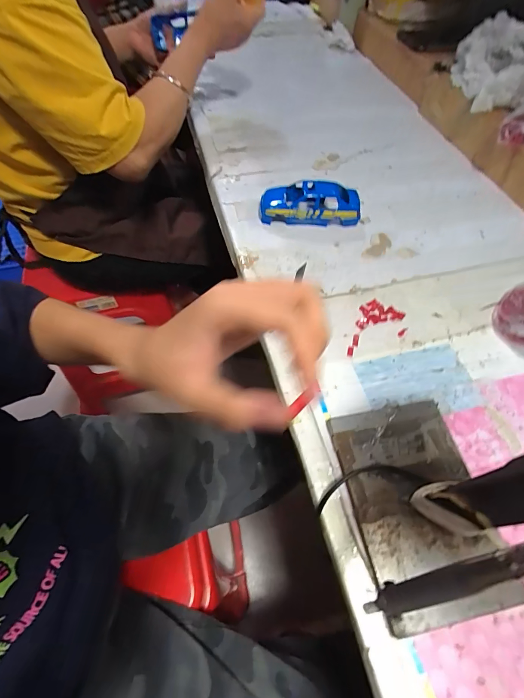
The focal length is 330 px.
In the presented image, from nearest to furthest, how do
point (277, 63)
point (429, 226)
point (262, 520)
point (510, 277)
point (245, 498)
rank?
point (510, 277) < point (429, 226) < point (245, 498) < point (277, 63) < point (262, 520)

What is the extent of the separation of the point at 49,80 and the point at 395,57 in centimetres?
60.7

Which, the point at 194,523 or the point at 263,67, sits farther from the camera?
the point at 263,67

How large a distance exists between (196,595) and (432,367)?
443mm

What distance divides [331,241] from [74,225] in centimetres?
43.2

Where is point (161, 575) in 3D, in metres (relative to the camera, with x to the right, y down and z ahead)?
(-0.140, 0.317, 0.464)

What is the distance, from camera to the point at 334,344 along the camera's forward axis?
343mm

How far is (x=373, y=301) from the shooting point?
369mm

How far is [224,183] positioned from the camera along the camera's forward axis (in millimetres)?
484

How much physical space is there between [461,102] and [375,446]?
0.58m

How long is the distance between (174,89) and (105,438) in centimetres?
48.3

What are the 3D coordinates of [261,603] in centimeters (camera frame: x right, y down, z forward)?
(-0.2, 62.6, 81.5)

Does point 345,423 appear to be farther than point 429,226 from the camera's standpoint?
No

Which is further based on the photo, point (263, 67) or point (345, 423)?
point (263, 67)

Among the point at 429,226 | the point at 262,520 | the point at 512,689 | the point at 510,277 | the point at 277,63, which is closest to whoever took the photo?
the point at 512,689

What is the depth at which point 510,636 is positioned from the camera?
221 millimetres

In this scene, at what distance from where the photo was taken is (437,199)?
0.47m

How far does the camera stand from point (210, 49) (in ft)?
1.86

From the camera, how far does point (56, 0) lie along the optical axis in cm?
34.5

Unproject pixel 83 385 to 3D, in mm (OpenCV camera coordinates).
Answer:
(-472, 97, 877)

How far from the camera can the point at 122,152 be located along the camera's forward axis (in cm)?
42.5

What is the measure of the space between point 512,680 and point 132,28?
3.094 feet

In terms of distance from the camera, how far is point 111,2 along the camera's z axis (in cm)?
91.5
